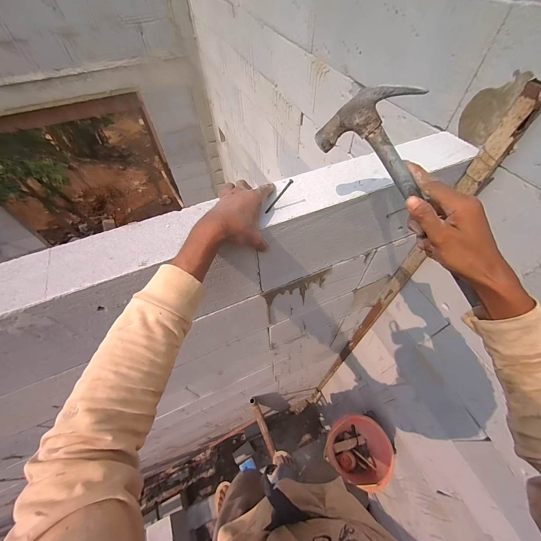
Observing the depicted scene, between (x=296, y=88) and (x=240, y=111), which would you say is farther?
(x=240, y=111)

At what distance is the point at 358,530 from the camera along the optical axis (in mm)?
366

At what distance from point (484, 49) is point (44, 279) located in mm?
827

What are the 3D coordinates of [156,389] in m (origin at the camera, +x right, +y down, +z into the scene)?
(-0.121, 0.126, 0.262)

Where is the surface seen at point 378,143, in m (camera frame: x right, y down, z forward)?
(0.130, -0.154, 0.300)

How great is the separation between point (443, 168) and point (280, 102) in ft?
3.516

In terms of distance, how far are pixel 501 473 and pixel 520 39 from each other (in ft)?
3.536

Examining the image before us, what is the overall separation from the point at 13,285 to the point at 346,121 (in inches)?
19.57

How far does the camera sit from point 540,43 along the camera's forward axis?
384 mm

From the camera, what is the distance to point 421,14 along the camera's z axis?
528 mm

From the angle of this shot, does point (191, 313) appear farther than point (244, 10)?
No

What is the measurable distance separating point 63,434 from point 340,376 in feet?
6.170

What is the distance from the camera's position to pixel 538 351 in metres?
0.268

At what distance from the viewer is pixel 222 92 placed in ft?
7.561

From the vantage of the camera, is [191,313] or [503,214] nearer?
[191,313]

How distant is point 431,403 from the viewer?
953 mm

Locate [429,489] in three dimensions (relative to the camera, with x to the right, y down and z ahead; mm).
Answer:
(776, 1065, 1208)

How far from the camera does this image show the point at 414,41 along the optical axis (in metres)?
0.558

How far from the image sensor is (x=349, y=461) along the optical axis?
1.311m

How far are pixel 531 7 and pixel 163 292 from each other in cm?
68.3

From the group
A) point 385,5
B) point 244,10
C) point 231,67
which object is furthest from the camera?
point 231,67

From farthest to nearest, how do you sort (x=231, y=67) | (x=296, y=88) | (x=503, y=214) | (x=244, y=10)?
(x=231, y=67) > (x=244, y=10) > (x=296, y=88) > (x=503, y=214)

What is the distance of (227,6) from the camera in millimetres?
1490
